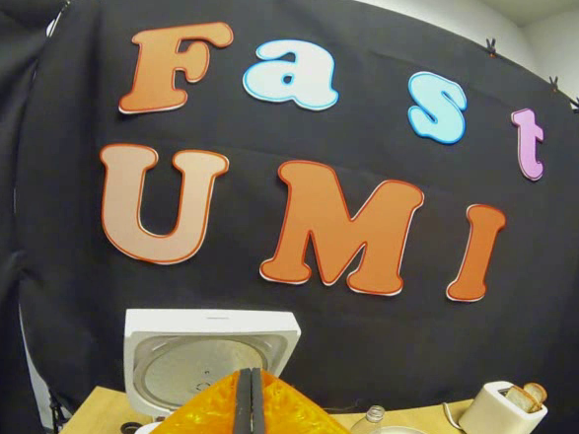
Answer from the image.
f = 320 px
Prompt: Work out how far the spot at pixel (273, 68) is from the camera's viewpoint. (in centimeters) Roughly is fine. Digits only.
Response: 72

Prompt: Give me the depth of the spot at pixel (55, 109). (in centimeters) Roughly is fine. Digits only.
Response: 65

Prompt: How far off is the spot at pixel (291, 263) from whoever took this picture? (in centimeters) Roughly is fine. Digits only.
Response: 71

Prompt: Which is closer: the spot at pixel (396, 433), the spot at pixel (76, 211)?
Response: spot at pixel (396, 433)

Prompt: How far is the spot at pixel (358, 175) from where the picture was taken? (in centimeters) Roughly is fine. Digits only.
Response: 73

Prompt: Tell me the distance between the camera and the spot at pixel (182, 88). (in centimeters) Roughly is fine. Digits only.
Response: 70

Prompt: distance between the spot at pixel (291, 263) and the spot at pixel (396, 433)? (in centimeters) Roughly is fine. Digits only.
Response: 55

